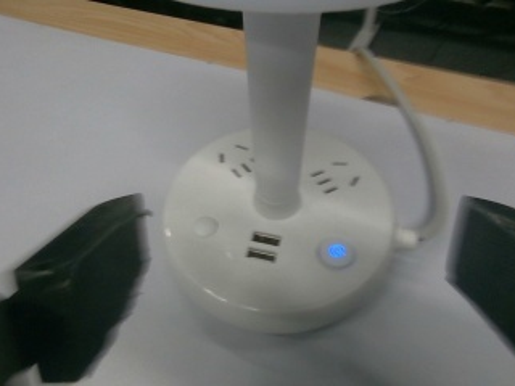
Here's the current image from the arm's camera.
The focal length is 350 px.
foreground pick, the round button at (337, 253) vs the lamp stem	lamp stem
